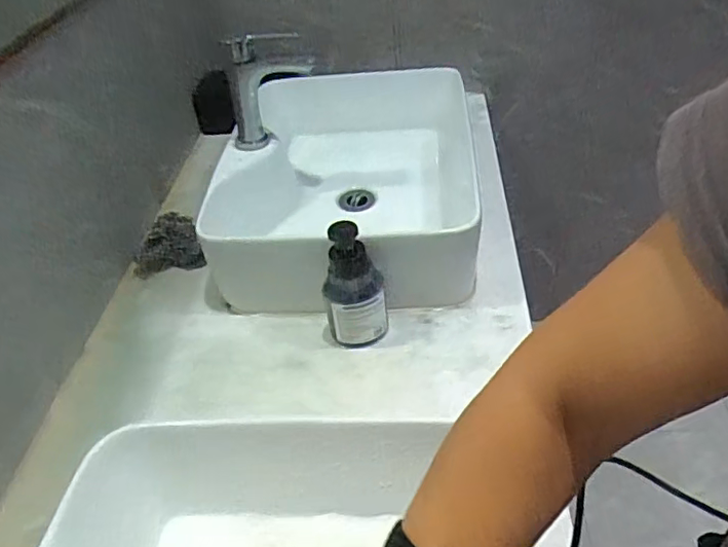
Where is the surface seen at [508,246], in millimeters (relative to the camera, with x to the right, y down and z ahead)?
(223, -42, 899)

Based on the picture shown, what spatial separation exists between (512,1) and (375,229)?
0.492 metres

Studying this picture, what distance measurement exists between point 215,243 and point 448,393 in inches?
13.54

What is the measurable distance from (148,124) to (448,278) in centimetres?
59.1

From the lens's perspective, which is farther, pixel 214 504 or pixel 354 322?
pixel 354 322

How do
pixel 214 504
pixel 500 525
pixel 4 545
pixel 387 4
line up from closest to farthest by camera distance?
pixel 500 525
pixel 214 504
pixel 4 545
pixel 387 4

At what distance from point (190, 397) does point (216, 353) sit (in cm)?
7.8

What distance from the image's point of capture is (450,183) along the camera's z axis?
0.983 meters

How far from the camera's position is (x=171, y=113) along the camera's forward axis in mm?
1066

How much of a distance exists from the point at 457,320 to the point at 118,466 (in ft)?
1.434

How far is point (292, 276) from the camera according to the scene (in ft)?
2.467

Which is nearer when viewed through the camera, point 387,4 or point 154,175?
point 387,4

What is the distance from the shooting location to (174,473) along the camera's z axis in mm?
529

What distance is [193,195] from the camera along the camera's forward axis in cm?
111.0

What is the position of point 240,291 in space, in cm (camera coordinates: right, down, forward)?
(-16.8, 2.4, 79.6)

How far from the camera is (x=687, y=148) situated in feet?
0.819

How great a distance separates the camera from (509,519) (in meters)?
0.328

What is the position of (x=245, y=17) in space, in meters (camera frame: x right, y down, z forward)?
(-0.183, -0.395, 0.903)

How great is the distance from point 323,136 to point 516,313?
480 millimetres

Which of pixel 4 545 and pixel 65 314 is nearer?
pixel 4 545

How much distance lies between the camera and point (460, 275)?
0.792 m

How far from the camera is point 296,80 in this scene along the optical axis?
0.993 metres

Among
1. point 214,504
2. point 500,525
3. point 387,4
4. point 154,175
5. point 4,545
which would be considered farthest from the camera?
point 154,175
